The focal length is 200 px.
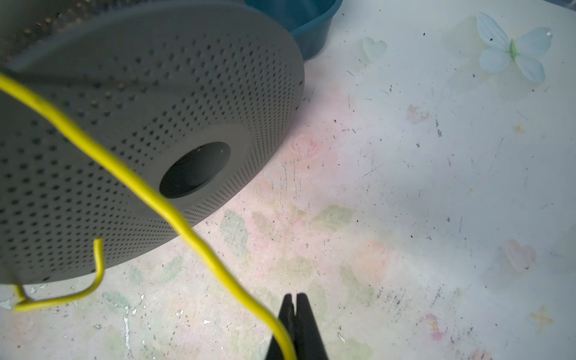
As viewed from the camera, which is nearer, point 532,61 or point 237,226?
point 237,226

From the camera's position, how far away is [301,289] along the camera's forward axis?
23.1 cm

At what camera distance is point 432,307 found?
0.230 meters

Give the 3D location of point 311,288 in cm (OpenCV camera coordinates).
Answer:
(2.1, 10.6, 23.1)

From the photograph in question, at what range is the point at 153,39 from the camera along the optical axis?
3.09 inches

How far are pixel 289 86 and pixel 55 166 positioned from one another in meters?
0.146

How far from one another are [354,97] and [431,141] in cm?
11.0

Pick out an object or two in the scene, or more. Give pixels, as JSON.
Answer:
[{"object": "yellow cable", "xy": [124, 168]}]

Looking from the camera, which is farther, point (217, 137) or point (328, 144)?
point (328, 144)

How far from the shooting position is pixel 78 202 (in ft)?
0.318

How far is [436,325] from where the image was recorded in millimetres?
227

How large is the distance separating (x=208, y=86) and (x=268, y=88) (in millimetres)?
49

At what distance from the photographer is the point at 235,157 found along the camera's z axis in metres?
0.180

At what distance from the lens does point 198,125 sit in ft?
0.395

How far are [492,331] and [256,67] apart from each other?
34.7cm

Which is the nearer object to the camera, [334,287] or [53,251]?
[53,251]

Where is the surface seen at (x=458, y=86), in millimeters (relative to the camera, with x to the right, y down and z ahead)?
(217, -125, 266)

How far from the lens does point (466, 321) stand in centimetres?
22.8
